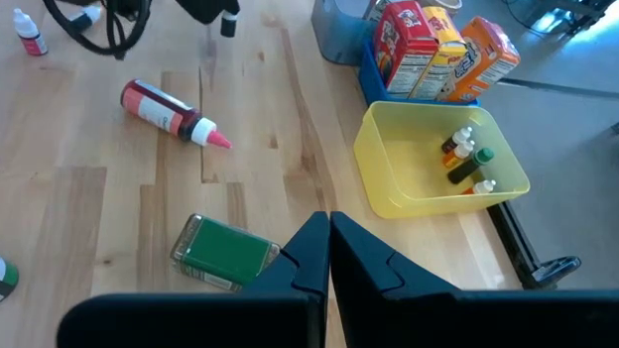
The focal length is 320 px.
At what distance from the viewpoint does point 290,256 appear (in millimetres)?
73

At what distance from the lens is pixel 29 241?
25.9 cm

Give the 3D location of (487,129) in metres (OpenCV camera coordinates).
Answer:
(0.230, -0.058, 0.419)

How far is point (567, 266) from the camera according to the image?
37.0 centimetres

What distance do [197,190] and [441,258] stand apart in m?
0.278

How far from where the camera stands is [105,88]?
0.352 m

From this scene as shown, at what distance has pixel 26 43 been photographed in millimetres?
334

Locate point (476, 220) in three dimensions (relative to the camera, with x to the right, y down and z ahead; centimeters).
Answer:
(21.2, 5.9, 41.3)

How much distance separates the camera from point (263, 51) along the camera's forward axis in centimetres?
45.6

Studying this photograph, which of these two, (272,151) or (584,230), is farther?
(584,230)

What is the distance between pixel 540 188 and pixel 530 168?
106mm

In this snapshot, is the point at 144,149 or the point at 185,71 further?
the point at 185,71

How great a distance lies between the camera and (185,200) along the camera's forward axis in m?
0.315

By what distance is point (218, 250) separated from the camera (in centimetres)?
26.0

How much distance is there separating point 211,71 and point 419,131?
282 mm

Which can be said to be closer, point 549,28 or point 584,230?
point 584,230

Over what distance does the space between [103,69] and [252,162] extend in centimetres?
20.2

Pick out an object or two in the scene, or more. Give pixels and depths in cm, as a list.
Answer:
- yellow bin (387, 185): 33.4 cm
